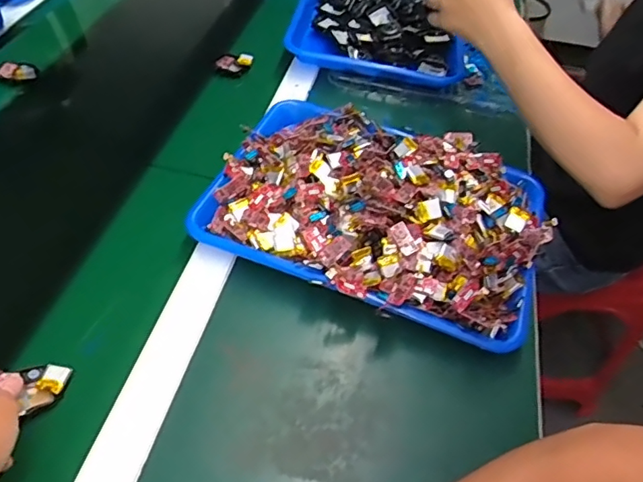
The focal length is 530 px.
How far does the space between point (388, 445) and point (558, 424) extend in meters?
0.872

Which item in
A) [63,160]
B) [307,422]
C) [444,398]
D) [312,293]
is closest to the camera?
[307,422]

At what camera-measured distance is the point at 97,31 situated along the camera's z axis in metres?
1.292

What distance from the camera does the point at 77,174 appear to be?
53.86 inches

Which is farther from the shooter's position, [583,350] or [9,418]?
[583,350]

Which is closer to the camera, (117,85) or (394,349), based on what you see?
(394,349)

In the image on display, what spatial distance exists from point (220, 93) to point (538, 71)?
409 mm

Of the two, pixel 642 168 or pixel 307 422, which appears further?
pixel 642 168

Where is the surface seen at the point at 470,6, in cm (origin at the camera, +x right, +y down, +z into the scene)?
(17.2, -26.9, 60.8)

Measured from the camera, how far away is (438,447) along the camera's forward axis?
430 mm

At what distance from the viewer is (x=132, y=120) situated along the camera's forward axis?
4.563 feet

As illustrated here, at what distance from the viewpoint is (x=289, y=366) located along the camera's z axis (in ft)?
1.483

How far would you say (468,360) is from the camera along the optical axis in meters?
0.487

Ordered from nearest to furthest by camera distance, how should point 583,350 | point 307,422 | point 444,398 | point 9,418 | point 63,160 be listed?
1. point 9,418
2. point 307,422
3. point 444,398
4. point 583,350
5. point 63,160

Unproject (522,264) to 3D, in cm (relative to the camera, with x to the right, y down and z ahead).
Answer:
(19.3, 2.3, 50.6)

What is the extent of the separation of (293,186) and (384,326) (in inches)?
6.47

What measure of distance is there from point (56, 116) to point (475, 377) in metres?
1.225

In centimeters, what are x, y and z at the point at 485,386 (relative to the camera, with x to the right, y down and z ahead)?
(14.6, 13.0, 47.2)

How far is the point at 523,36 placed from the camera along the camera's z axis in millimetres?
591

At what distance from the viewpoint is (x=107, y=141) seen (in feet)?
4.538

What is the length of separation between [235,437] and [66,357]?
0.158m

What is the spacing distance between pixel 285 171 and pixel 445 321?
22.0 cm

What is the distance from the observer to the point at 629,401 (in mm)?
1208
